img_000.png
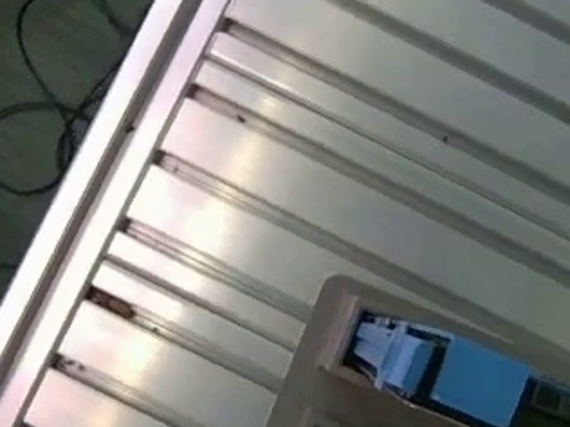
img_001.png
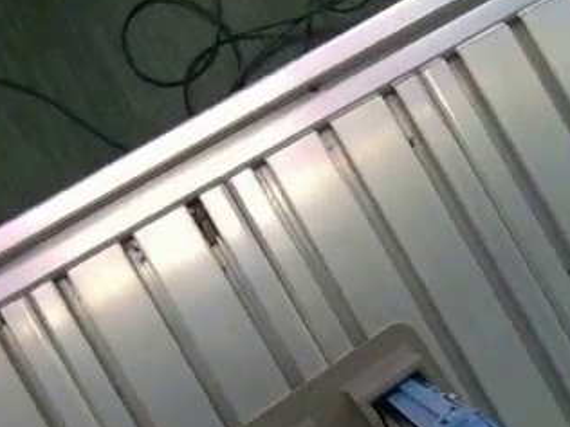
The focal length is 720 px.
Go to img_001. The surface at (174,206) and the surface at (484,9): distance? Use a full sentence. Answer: The distance from the surface at (174,206) to the surface at (484,9) is 198 millimetres.
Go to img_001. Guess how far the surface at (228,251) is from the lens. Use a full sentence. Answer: Looking through the camera, the surface at (228,251) is about 386 millimetres away.
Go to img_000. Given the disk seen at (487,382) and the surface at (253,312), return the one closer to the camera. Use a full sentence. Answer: The nearer to the camera, of the disk seen at (487,382) and the surface at (253,312), is the disk seen at (487,382).
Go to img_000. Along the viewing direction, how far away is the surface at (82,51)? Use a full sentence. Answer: The distance between the lens and the surface at (82,51) is 1250 millimetres.
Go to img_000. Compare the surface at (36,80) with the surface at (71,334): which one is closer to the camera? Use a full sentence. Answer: Depth-wise, of the surface at (36,80) and the surface at (71,334), the nearer is the surface at (71,334).
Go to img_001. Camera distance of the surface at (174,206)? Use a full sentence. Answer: The z-distance from the camera to the surface at (174,206) is 384 millimetres.
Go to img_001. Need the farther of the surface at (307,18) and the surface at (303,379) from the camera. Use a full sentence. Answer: Between the surface at (307,18) and the surface at (303,379), the greater distance from the camera belongs to the surface at (307,18).
